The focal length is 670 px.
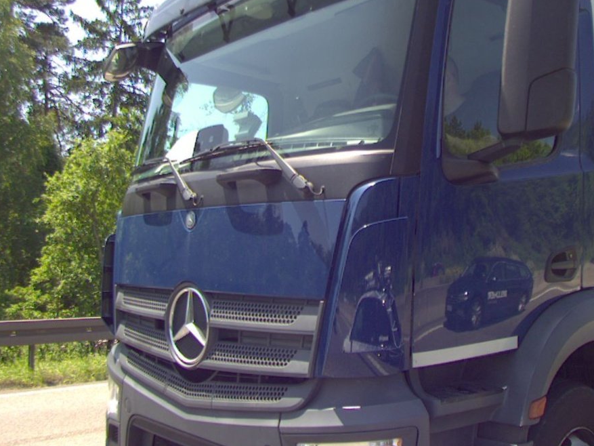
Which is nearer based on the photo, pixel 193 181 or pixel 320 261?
pixel 320 261

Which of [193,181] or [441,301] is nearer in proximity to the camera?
[441,301]

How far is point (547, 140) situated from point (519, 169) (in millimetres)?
294

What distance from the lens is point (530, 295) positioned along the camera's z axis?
2.84 m

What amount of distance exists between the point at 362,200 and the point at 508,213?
2.13ft

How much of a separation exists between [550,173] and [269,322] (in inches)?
54.2

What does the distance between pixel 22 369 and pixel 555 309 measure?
7.65 metres

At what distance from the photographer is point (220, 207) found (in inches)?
122

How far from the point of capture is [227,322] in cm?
297

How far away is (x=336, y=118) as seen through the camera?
2890mm

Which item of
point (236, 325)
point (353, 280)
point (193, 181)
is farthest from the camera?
point (193, 181)

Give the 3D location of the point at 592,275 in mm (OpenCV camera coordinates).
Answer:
(1655, 285, 3754)

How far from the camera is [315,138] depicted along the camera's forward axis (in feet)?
9.28

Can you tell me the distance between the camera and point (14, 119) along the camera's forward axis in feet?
88.2

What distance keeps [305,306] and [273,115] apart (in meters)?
0.90

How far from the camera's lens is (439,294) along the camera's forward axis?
2.51m

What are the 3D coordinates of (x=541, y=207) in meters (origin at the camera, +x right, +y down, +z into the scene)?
(1.05, -0.06, 2.92)

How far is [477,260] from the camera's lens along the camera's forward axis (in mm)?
2644

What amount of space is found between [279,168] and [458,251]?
0.79 meters

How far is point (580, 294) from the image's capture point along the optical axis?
3067mm

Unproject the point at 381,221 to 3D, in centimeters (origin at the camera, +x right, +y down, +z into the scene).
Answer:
(31, 0, 250)

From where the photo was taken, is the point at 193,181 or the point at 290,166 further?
the point at 193,181

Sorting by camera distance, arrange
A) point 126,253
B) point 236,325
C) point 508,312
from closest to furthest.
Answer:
point 508,312 < point 236,325 < point 126,253
